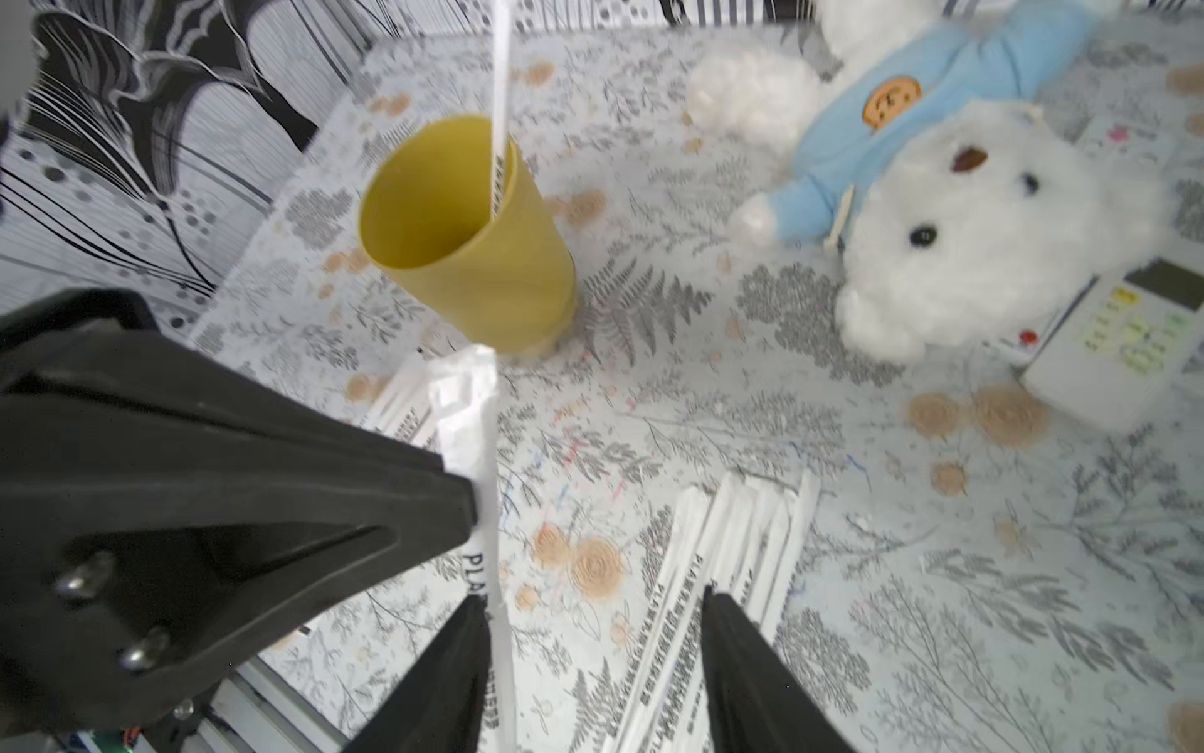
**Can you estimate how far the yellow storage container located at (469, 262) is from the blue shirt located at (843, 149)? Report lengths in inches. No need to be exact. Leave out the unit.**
10

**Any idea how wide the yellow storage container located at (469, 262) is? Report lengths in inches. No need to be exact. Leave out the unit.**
4

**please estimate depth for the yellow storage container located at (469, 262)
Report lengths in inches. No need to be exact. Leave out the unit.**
10

